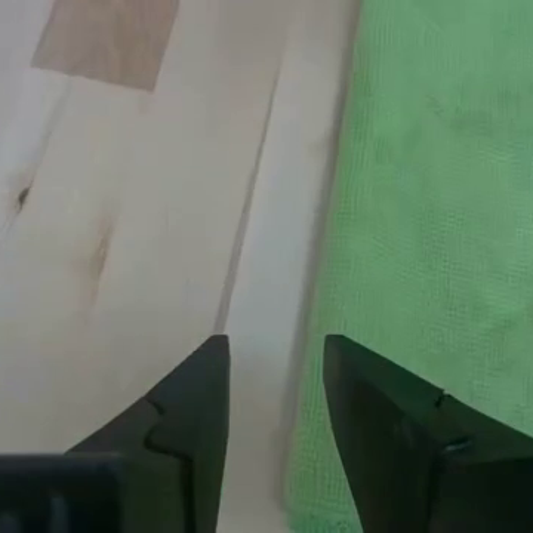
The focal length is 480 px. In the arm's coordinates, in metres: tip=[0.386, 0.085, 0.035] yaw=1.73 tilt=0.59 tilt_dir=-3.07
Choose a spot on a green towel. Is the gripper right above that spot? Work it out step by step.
Green towel: at (511, 274)
Where the gripper would land: (255, 360)
Gap right in the picture ≈ 0.090 m
Gap up in the picture ≈ 0.029 m
Picture right, in the arm's axes = (cos(yaw), sin(yaw)) = (cos(1.73), sin(1.73)) = (-0.159, 0.987)
Picture up, in the arm's axes = (-sin(yaw), cos(yaw)) = (-0.987, -0.159)
Move = gap right * picture right + gap up * picture up = 0.090 * (-0.159, 0.987) + 0.029 * (-0.987, -0.159) = (-0.043, 0.084) m
New position = tip + move = (0.386, 0.085) + (-0.043, 0.084) = (0.343, 0.169) m
Length of the move = sqrt((-0.043)^2 + 0.084^2) = 0.094 m
Lined up (within 0.02 m)? 0.094 >= 0.02, so no
